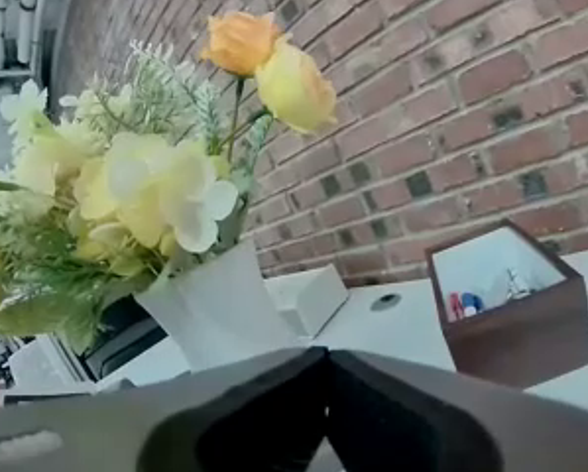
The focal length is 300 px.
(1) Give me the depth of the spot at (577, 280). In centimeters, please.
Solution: 18.4 cm.
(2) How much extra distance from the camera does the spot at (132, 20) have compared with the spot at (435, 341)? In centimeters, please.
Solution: 50.0 cm.
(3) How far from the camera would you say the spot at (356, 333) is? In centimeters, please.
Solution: 49.1 cm.
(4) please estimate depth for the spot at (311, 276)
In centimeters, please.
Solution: 61.6 cm.
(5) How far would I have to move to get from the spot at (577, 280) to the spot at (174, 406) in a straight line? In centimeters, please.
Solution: 28.7 cm.
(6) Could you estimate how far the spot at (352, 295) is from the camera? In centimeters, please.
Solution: 63.4 cm.
